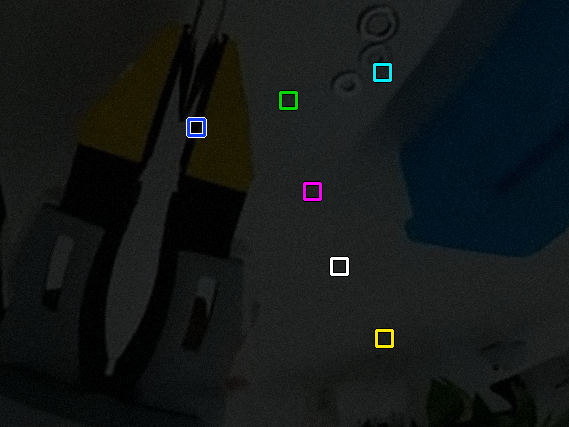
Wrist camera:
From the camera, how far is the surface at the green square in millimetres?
210 millimeters
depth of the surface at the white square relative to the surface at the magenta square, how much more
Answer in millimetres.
89 millimeters
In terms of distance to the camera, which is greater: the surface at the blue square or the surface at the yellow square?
the surface at the yellow square
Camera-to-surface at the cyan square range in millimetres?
199 millimeters
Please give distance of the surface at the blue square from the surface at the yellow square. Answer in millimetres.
490 millimeters
